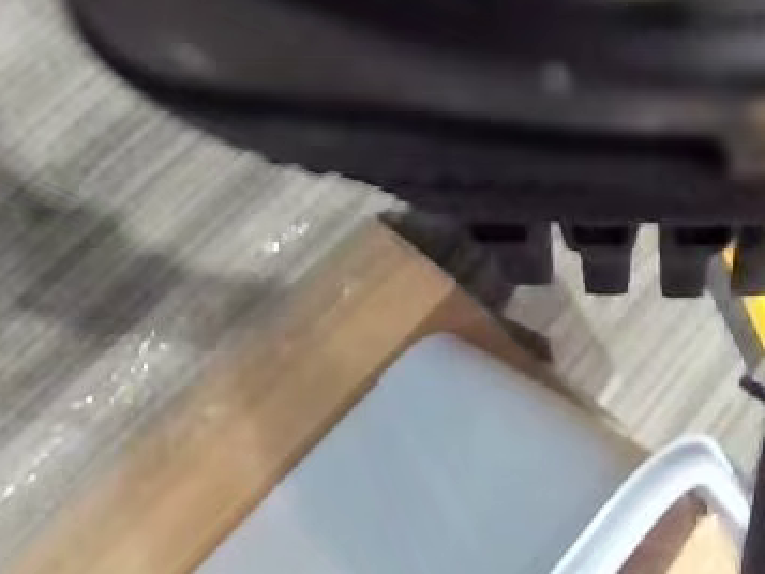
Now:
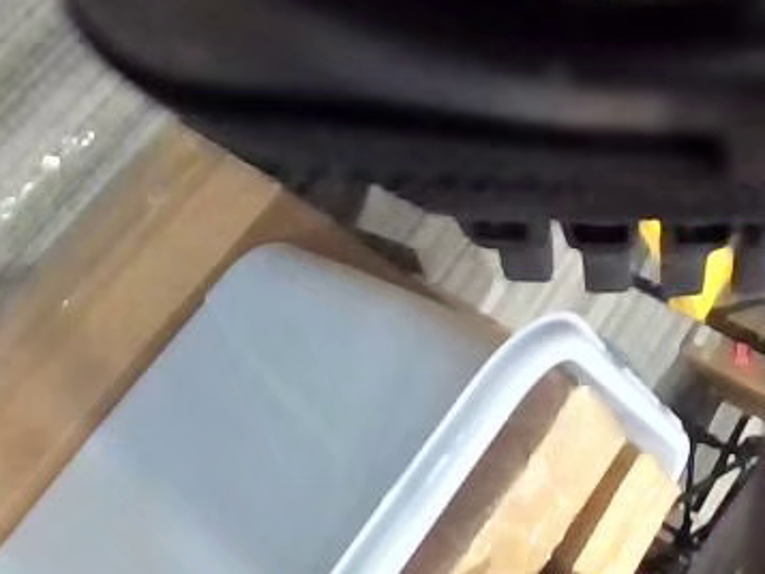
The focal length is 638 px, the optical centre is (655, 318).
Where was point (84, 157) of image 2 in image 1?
[298, 243]
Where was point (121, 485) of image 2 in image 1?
[287, 544]
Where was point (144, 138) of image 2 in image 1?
[346, 229]
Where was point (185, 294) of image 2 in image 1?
[364, 374]
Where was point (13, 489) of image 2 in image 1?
[196, 532]
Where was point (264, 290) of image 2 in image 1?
[431, 379]
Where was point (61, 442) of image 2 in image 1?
[243, 495]
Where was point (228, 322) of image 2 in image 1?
[397, 404]
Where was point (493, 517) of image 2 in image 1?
out of view
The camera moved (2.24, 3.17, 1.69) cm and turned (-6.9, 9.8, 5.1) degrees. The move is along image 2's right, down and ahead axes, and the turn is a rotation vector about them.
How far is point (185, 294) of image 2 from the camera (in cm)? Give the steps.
Match in image 1: (364, 374)
Lens distortion: small
With the camera's turn undone = (364, 374) rotated by (6.9, -9.8, -5.1) degrees = (225, 332)
Parallax in x = 225 − 185 = 40 px
Pixels from centre = 225 − 655 = -430 px
Depth = (focal length × move right − pixels from centre × move ahead) / parallax = (638 × 2.24 − (-430) × 1.69) / 40 = (1429.12 − (-726.7)) / 40 = 2155.82 / 40 = 53.9 cm
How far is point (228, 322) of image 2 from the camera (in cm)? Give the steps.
Match in image 1: (397, 404)
Lens distortion: small
With the camera's turn undone = (397, 404) rotated by (6.9, -9.8, -5.1) degrees = (269, 360)
Parallax in x = 269 − 228 = 41 px
Pixels from centre = 269 − 655 = -386 px
Depth = (focal length × move right − pixels from centre × move ahead) / parallax = (638 × 2.24 − (-386) × 1.69) / 41 = (1429.12 − (-652.34)) / 41 = 2081.46 / 41 = 50.8 cm
